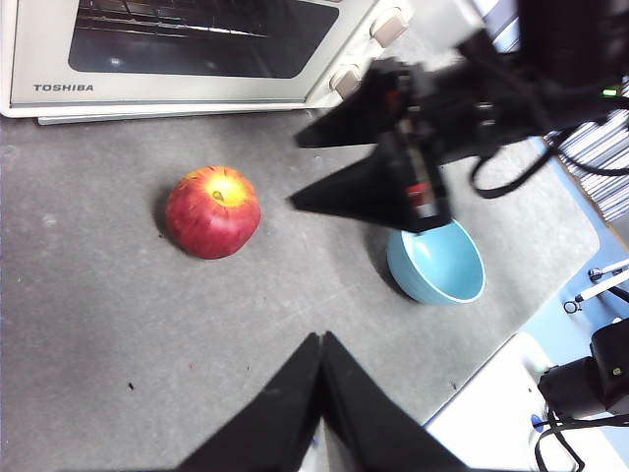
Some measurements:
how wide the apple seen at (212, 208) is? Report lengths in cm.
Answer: 7.6
